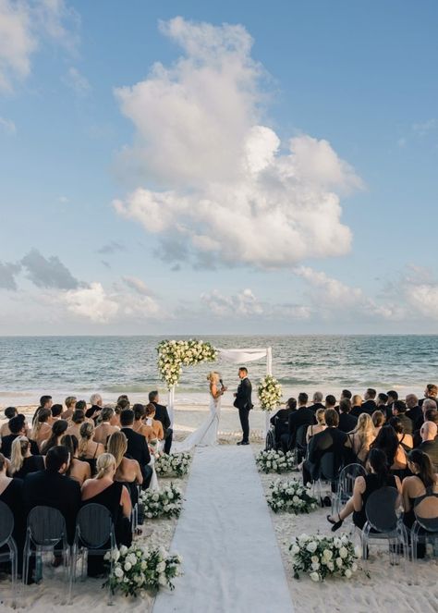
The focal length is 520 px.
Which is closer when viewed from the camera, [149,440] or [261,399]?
[149,440]

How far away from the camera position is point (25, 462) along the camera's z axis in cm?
578

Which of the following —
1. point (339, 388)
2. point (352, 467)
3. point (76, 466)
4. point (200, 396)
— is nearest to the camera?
point (76, 466)

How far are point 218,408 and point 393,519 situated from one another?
26.0 ft

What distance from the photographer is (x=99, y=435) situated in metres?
7.30

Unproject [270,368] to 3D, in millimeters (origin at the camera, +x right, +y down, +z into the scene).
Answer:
(1404, 1695, 14234)

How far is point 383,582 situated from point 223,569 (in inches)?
63.9

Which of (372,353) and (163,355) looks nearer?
(163,355)

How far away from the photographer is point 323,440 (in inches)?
299

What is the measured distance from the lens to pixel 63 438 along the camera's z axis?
18.9 feet

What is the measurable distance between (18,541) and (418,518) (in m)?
3.96

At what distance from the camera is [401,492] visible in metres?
5.56

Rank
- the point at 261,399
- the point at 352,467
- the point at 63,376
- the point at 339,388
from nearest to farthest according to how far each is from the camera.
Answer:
the point at 352,467
the point at 261,399
the point at 339,388
the point at 63,376

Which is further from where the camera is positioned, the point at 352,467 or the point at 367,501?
the point at 352,467

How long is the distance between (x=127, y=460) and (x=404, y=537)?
123 inches

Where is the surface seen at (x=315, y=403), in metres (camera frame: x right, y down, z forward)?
(1.87, 1.88, 10.09)

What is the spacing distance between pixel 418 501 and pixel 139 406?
13.9 feet

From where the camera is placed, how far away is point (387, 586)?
16.6 feet

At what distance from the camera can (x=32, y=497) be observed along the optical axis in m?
4.91

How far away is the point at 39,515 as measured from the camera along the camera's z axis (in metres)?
4.74

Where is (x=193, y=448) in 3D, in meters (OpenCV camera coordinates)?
(-0.61, 3.43, 12.54)

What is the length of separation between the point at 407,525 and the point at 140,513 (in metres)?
3.32

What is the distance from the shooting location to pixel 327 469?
759 cm
